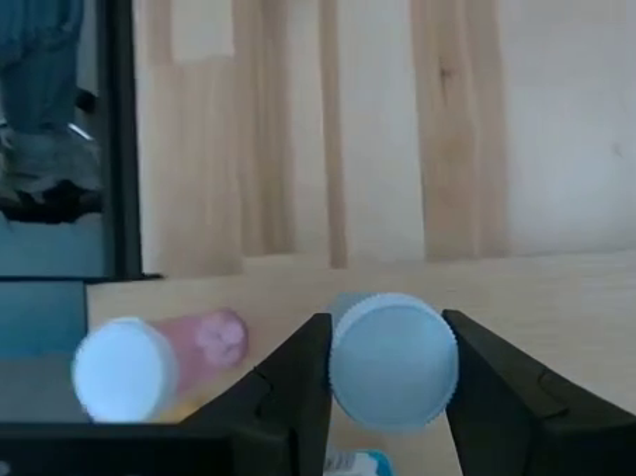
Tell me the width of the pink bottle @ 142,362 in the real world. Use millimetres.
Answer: About 23 millimetres, judging by the image.
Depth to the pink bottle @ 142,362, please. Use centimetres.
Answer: The camera is 11.4 centimetres from the pink bottle @ 142,362.
